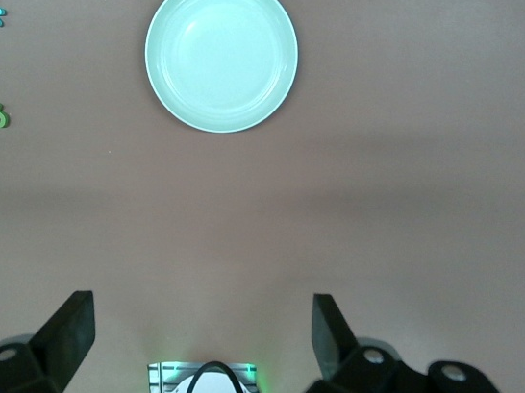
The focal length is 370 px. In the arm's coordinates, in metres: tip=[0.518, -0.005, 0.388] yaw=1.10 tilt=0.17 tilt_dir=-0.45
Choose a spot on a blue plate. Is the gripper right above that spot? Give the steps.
Blue plate: at (221, 42)
Where the gripper would land: (219, 132)
Error right in the image ≈ 0.006 m
Error up in the image ≈ 0.123 m
Image right, in the arm's axes = (cos(yaw), sin(yaw)) = (cos(1.10), sin(1.10)) = (0.454, 0.891)
Image up, in the arm's axes = (-sin(yaw), cos(yaw)) = (-0.891, 0.454)
Move = error right · image right + error up · image up = 0.006 · (0.454, 0.891) + 0.123 · (-0.891, 0.454) = (-0.107, 0.061) m
Goal = tip + move = (0.518, -0.005) + (-0.107, 0.061) = (0.411, 0.056) m
Distance to move = √((-0.107)² + 0.061²) = 0.123 m
Lined up (within 0.02 m)? 0.123 ≥ 0.02, so no
